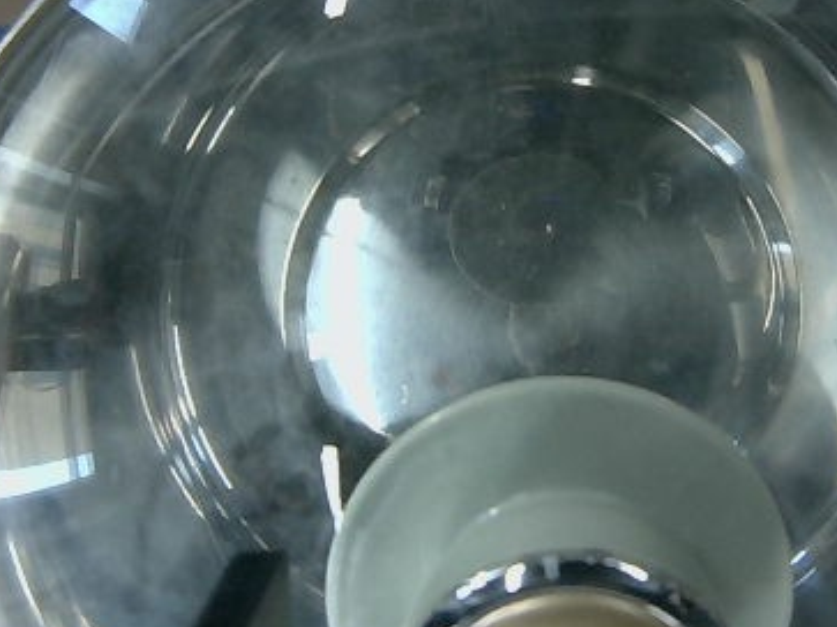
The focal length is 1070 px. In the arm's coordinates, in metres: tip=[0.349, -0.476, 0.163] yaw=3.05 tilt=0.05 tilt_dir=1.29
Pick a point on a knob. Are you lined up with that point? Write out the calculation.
Knob: at (559, 531)
Going straight down, the gripper lands at: (609, 565)
Error right in the image ≈ -0.008 m
Error up in the image ≈ 0.018 m
Image right, in the arm's axes = (cos(yaw), sin(yaw)) = (cos(3.05), sin(3.05)) = (-0.996, 0.091)
Image up, in the arm's axes = (-sin(yaw), cos(yaw)) = (-0.091, -0.996)
Move = error right * image right + error up * image up = -0.008 * (-0.996, 0.091) + 0.018 * (-0.091, -0.996) = (0.006, -0.019) m
Goal = tip + move = (0.349, -0.476) + (0.006, -0.019) = (0.355, -0.495) m
Length of the move = sqrt(0.006^2 + (-0.019)^2) = 0.01992 m
Lined up (within 0.02 m)? 0.01992 < 0.02, so yes
